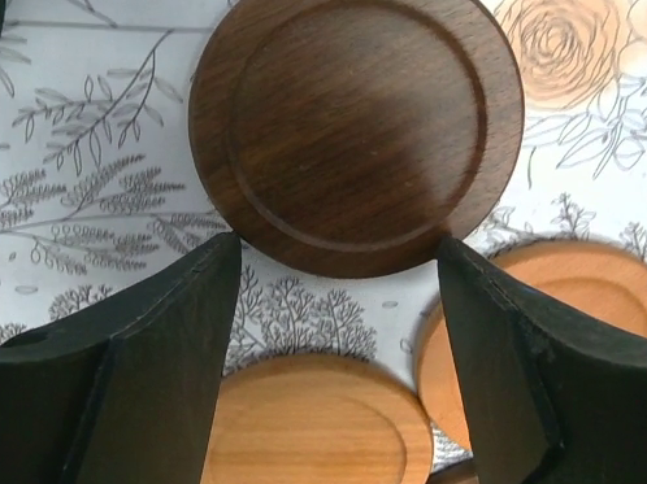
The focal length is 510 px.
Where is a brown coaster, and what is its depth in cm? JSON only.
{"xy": [356, 97], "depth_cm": 13.4}
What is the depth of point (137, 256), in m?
0.15
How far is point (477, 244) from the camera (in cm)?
15.8
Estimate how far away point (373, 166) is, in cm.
14.1
